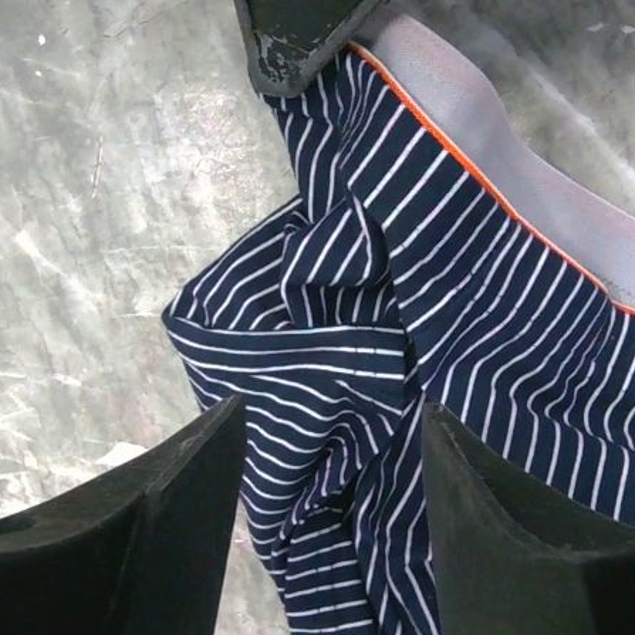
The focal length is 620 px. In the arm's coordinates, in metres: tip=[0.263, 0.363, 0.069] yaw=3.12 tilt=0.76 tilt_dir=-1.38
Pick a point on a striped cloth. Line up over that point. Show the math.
Striped cloth: at (389, 301)
Where the gripper would land: (355, 388)
Offset right in the picture ≈ 0.009 m
Offset up in the picture ≈ 0.025 m
Picture right, in the arm's axes = (cos(yaw), sin(yaw)) = (cos(3.12), sin(3.12)) = (-1.000, 0.022)
Picture up, in the arm's axes = (-sin(yaw), cos(yaw)) = (-0.022, -1.000)
Move = offset right · picture right + offset up · picture up = 0.009 · (-1.000, 0.022) + 0.025 · (-0.022, -1.000) = (-0.010, -0.025) m
New position = tip + move = (0.263, 0.363) + (-0.010, -0.025) = (0.253, 0.338) m
Distance to move = √((-0.010)² + (-0.025)²) = 0.027 m
Lined up before moving (within 0.02 m)? 0.027 ≥ 0.02, so no
